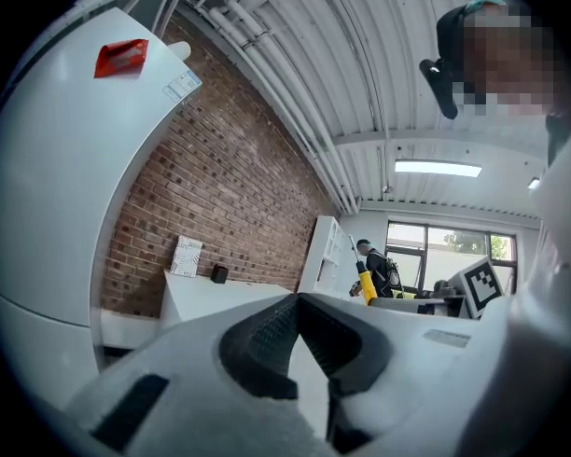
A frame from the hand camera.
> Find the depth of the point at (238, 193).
1163 millimeters
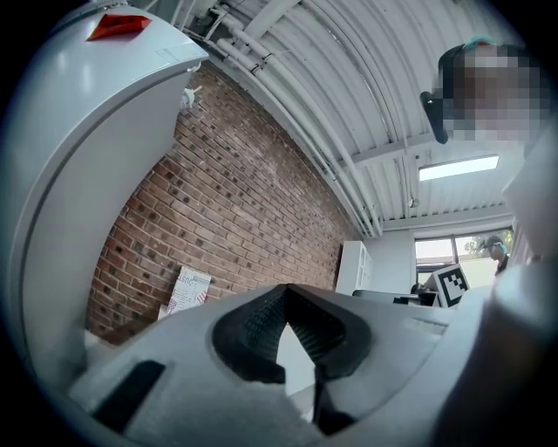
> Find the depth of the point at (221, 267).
735 millimeters
